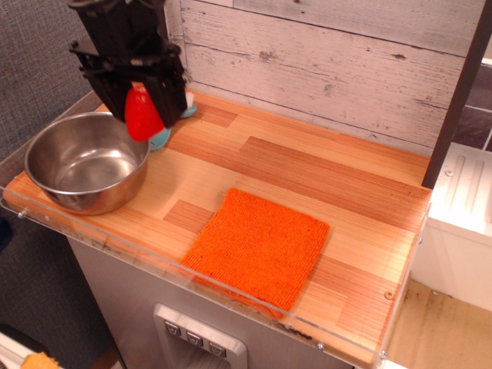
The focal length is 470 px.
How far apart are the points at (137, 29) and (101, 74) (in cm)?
5.1
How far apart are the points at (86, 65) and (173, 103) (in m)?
0.078
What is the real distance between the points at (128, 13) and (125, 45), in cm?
2.2
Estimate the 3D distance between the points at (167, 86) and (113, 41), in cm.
4.9
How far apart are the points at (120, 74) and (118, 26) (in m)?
0.048
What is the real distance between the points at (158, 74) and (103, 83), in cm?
5.9
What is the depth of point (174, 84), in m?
0.345
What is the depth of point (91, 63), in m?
0.367
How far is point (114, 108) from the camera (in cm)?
38.5
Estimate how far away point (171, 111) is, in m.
0.359
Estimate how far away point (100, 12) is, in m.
0.313
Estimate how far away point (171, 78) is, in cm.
34.2
